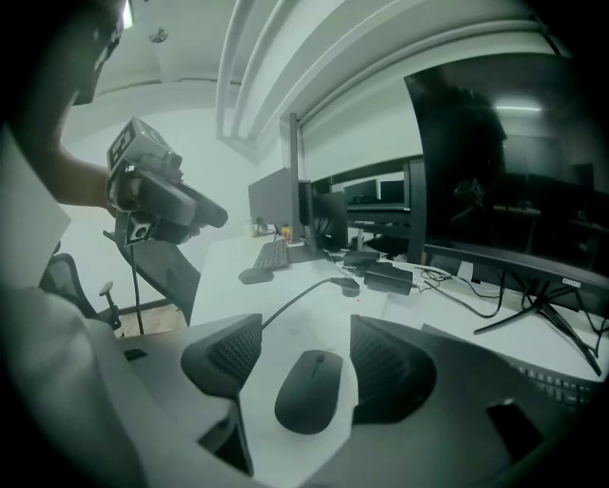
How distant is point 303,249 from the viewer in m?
0.692

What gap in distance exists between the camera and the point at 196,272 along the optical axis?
0.794m

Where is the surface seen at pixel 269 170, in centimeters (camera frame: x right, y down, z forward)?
(-38.2, -80.7, 142.1)

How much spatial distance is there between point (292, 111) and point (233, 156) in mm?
1044

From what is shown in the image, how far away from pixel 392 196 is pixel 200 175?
2.007m

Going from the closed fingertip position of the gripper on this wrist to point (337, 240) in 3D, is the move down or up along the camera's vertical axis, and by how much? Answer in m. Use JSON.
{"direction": "up", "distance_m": 0.074}

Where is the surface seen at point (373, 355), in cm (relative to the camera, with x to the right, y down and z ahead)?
(3.7, 5.9, 6.2)

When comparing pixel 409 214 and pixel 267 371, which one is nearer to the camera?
pixel 267 371

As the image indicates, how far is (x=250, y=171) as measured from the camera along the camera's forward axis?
1.745 metres

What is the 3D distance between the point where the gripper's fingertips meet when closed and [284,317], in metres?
0.186

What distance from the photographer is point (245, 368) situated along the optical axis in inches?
2.88

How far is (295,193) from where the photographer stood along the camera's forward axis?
0.324 metres

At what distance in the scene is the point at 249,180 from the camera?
5.761 feet

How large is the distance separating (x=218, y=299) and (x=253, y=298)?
0.101 metres

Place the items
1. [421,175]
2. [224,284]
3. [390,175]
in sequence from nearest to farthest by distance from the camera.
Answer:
1. [224,284]
2. [421,175]
3. [390,175]

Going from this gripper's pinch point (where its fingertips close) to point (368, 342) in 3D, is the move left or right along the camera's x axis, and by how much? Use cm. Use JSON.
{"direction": "right", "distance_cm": 4.3}

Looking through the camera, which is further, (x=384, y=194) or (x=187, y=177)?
(x=187, y=177)

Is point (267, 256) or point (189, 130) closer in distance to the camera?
point (267, 256)

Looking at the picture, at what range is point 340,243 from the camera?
0.639 m

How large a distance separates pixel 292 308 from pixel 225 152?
208.3cm

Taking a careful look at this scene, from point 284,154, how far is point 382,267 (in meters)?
1.269

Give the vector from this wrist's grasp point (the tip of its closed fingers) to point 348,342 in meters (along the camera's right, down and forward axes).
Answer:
(0.074, 0.097, 0.086)

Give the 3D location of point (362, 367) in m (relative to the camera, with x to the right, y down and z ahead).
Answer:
(0.035, 0.075, 0.070)

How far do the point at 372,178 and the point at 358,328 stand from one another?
3.446 ft

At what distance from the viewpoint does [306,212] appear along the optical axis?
1.764 feet

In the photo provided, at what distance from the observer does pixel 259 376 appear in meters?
0.147

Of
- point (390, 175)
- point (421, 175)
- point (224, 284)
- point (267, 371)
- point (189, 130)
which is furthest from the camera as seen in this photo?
point (189, 130)
